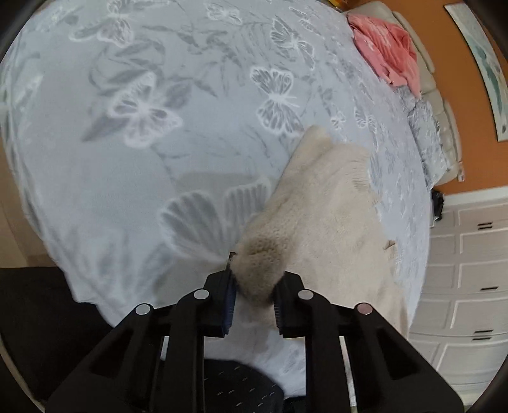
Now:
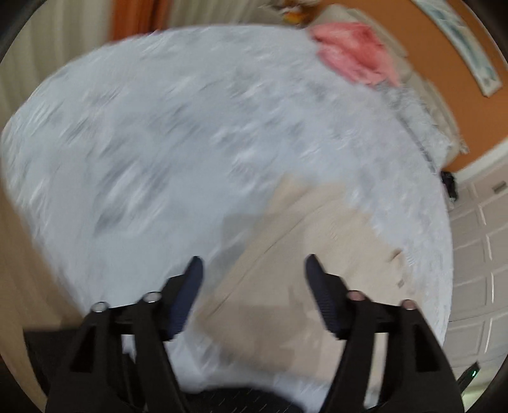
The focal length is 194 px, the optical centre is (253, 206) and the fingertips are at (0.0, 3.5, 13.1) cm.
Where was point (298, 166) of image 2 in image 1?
[326, 127]
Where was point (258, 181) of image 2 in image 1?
[289, 127]
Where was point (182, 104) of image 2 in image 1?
[223, 29]
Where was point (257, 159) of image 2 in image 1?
[291, 105]
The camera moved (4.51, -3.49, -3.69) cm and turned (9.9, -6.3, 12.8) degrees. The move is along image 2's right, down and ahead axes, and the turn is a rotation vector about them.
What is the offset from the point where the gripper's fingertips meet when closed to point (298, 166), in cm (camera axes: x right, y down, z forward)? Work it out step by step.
Match in image 1: (326, 127)
Lens distortion: too large to triangulate
Depth by eye ≈ 31.8 cm
Right of the camera ≈ 7.7 cm
Down from the camera ≈ -6.7 cm
From the fingertips = (right, down, depth) - fingertips = (7.7, -6.7, 31.8) - (0.0, 3.5, 13.1) = (7.7, -10.2, 18.7) cm
Between the fingers? no
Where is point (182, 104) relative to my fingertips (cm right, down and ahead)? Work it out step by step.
Match in image 1: (223, 29)
Lens distortion: too large to triangulate
Depth by eye ≈ 26.7 cm
Right of the camera ≈ -11.5 cm
Down from the camera ≈ -16.4 cm
From the fingertips = (right, down, depth) - fingertips = (-11.5, -16.4, 26.7) - (0.0, 3.5, 13.1) = (-11.5, -19.9, 13.6) cm
Between the fingers? no
